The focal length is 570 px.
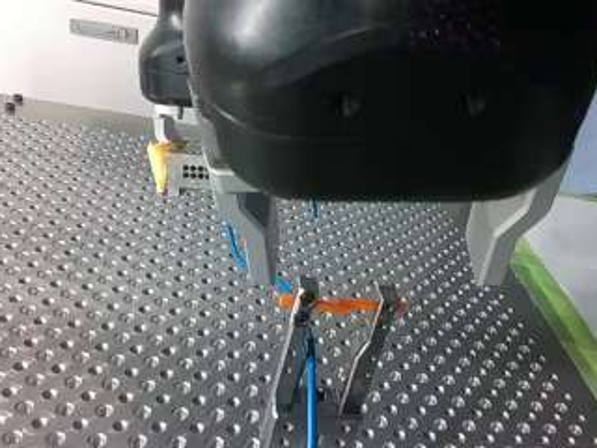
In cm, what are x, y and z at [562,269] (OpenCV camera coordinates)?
(27.7, 4.8, 58.1)

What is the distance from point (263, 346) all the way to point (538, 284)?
29.6cm

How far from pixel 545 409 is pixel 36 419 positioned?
1.045 feet

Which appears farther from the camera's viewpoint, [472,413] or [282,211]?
[282,211]

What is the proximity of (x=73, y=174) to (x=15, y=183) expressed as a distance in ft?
0.165

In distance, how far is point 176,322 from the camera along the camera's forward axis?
0.389 metres

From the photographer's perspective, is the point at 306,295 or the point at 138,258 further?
the point at 138,258

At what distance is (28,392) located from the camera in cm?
31.7

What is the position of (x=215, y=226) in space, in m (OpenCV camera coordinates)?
(-0.074, 0.003, 0.510)

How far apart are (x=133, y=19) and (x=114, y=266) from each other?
0.752 meters

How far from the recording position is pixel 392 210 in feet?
2.020

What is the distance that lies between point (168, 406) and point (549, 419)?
25.1 cm

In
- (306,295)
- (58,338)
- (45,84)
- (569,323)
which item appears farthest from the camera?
(45,84)

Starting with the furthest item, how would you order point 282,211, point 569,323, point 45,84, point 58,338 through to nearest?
point 45,84
point 282,211
point 569,323
point 58,338

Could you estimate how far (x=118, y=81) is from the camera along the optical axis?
107.1 centimetres

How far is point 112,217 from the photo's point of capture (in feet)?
1.618

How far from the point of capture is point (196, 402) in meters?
0.335

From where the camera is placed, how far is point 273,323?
0.407 metres

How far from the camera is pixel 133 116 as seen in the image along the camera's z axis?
0.697m

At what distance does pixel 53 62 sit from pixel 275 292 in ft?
2.630

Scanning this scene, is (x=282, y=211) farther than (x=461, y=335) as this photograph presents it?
Yes

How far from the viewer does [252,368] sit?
0.368m

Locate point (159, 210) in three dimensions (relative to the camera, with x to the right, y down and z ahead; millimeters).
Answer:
(-124, -12, 517)
